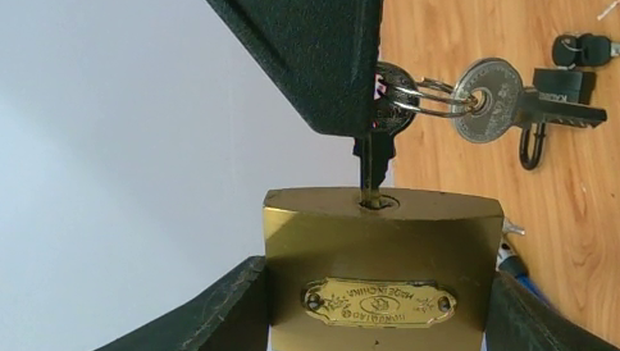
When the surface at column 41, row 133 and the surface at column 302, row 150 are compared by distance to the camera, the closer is the surface at column 41, row 133.
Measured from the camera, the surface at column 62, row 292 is 65 centimeters away.
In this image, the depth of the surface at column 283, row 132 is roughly 78 centimeters.
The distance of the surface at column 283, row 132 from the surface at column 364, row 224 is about 66 centimeters.
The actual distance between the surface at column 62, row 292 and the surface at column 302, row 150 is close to 34 centimeters.
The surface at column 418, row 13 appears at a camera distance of 76 centimeters.
